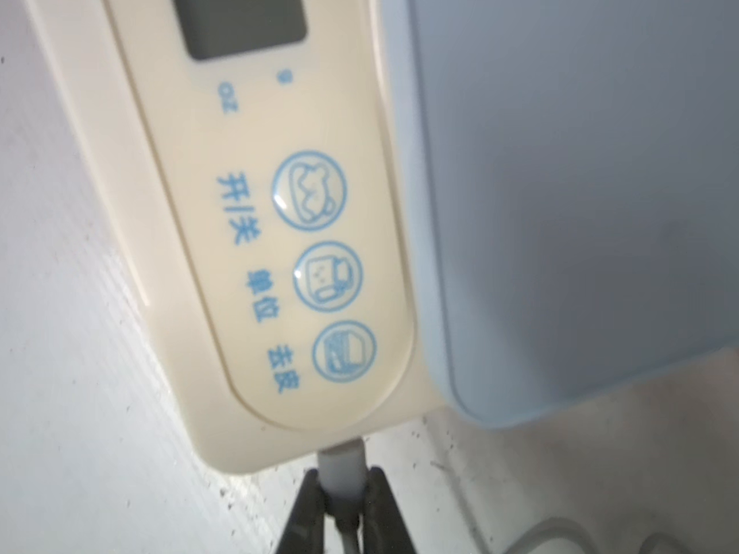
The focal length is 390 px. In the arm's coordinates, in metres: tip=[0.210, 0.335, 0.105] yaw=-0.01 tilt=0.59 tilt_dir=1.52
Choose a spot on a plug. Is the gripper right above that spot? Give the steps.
Plug: at (341, 462)
Where the gripper would land: (343, 486)
Error right in the picture ~ -0.001 m
Error up in the picture ~ 0.010 m
Picture right, in the arm's axes = (cos(yaw), sin(yaw)) = (cos(-0.01), sin(-0.01)) = (1.000, -0.010)
Picture up, in the arm's axes = (-sin(yaw), cos(yaw)) = (0.010, 1.000)
Move = error right * picture right + error up * picture up = -0.001 * (1.000, -0.010) + 0.010 * (0.010, 1.000) = (-0.001, 0.010) m
Goal = tip + move = (0.210, 0.335) + (-0.001, 0.010) = (0.209, 0.345) m
Distance to move = sqrt((-0.001)**2 + 0.010**2) = 0.010 m
Lined up (within 0.02 m)? 0.010 < 0.02, so yes
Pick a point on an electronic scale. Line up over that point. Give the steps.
Electronic scale: at (300, 235)
Where the gripper would land: (343, 486)
Error right in the picture ~ -0.010 m
Error up in the picture ~ 0.051 m
Picture right, in the arm's axes = (cos(yaw), sin(yaw)) = (cos(-0.01), sin(-0.01)) = (1.000, -0.010)
Picture up, in the arm's axes = (-sin(yaw), cos(yaw)) = (0.010, 1.000)
Move = error right * picture right + error up * picture up = -0.010 * (1.000, -0.010) + 0.051 * (0.010, 1.000) = (-0.009, 0.051) m
Goal = tip + move = (0.210, 0.335) + (-0.009, 0.051) = (0.201, 0.386) m
Distance to move = sqrt((-0.009)**2 + 0.051**2) = 0.052 m
Lined up already (within 0.02 m)? 0.052 >= 0.02, so no
